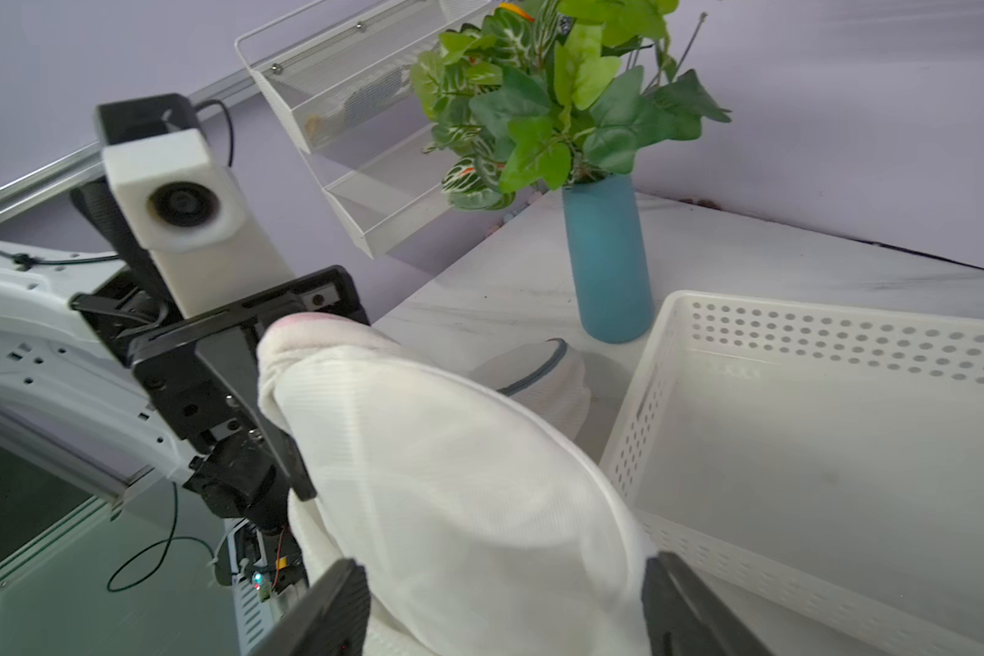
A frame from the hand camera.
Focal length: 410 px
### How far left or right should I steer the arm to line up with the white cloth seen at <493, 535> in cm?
left: 0.3

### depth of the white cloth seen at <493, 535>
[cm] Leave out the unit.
11.8

